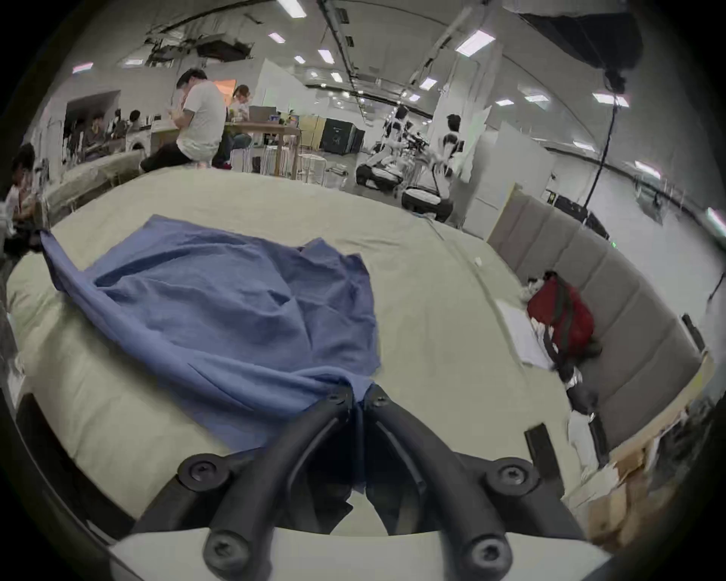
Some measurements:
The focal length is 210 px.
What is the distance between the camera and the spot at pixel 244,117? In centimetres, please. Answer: 148.2 cm
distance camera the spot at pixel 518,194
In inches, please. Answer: 32.3 in
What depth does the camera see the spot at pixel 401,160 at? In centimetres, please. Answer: 347.9 cm
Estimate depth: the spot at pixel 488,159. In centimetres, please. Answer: 229.1 cm
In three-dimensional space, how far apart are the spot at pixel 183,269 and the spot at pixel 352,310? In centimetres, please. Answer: 31.6 cm
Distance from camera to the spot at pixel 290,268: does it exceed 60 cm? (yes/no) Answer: No
